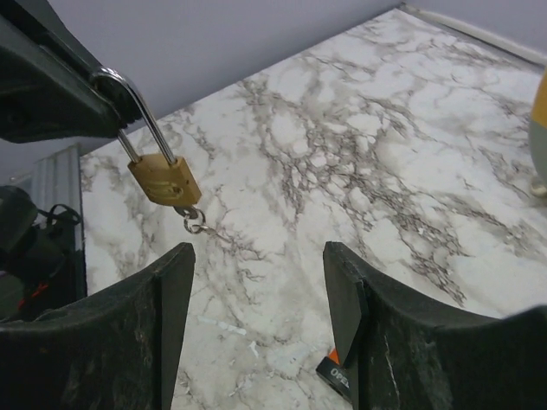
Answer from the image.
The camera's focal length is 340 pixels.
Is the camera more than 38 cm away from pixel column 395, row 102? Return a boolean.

true

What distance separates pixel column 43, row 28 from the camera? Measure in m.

0.140

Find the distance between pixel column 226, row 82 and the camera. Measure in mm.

701

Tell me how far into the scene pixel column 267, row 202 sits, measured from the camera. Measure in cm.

46.1

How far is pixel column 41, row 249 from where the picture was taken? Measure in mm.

440

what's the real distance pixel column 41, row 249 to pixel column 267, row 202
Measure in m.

0.300

